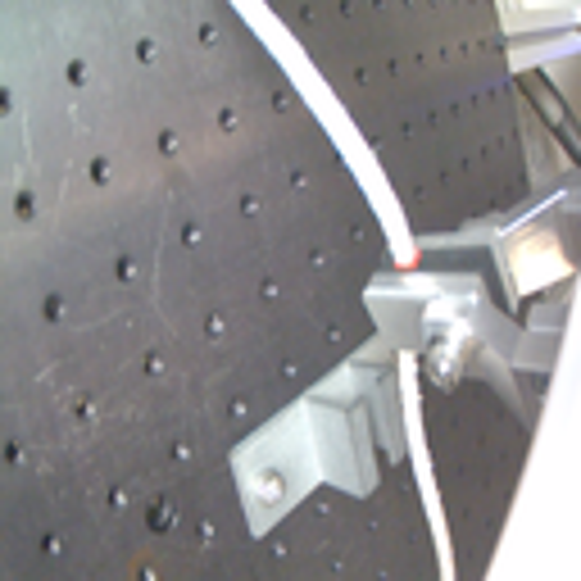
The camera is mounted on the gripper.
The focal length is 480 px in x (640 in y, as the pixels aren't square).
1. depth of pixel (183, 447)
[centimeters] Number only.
15.9
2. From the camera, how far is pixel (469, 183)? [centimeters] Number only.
26.5
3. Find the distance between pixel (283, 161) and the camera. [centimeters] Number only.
18.3
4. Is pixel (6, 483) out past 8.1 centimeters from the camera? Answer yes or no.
Yes
